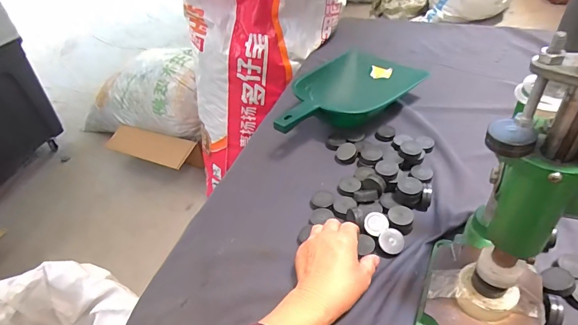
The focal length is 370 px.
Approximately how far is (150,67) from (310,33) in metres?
0.740

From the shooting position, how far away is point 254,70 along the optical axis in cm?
93.4

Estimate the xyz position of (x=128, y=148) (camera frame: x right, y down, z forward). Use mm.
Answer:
(-596, -53, 1406)

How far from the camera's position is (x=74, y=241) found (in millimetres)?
1399

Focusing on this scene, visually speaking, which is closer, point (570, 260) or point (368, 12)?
point (570, 260)

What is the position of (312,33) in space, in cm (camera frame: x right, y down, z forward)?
(5.9, -31.8, 92.5)

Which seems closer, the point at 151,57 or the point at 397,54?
the point at 397,54

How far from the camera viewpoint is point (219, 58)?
3.069 ft

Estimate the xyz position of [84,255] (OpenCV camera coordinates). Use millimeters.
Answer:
(-564, 258, 1042)

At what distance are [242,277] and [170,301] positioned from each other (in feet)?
0.286

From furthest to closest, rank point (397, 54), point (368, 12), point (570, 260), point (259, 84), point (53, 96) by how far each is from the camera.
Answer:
point (368, 12)
point (53, 96)
point (259, 84)
point (397, 54)
point (570, 260)

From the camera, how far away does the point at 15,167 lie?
5.961ft

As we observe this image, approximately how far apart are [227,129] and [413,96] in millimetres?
507

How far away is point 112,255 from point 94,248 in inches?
1.93

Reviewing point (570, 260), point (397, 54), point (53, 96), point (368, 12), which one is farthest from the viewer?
point (368, 12)

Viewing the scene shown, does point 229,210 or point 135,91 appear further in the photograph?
point 135,91

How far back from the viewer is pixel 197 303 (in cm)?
43.6

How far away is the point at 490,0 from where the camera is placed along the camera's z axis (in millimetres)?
2128

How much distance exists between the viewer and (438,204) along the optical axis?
52.1 centimetres

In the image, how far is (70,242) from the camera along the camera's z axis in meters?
1.389

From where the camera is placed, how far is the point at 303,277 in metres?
0.406

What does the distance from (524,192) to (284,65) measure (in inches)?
28.65

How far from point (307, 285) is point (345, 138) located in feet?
1.024
